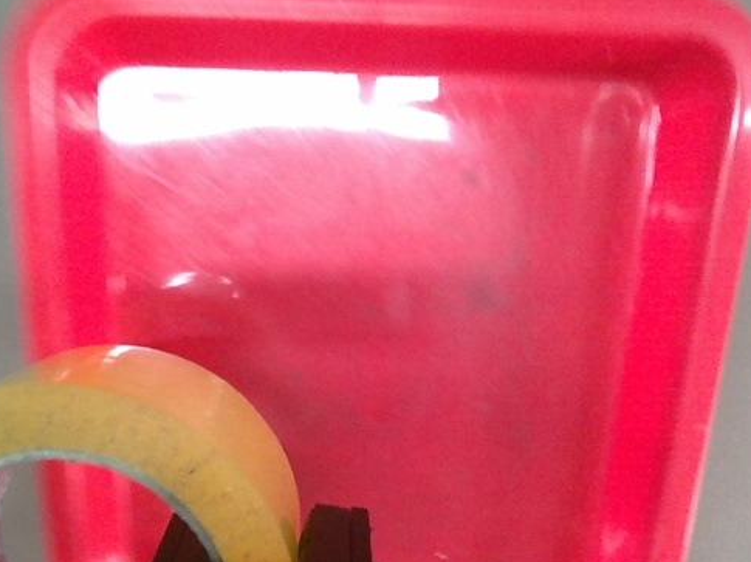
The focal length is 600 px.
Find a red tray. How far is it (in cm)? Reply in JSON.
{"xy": [442, 215], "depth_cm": 23.7}
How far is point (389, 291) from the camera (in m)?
0.243
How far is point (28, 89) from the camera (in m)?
0.196
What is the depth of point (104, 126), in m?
0.224
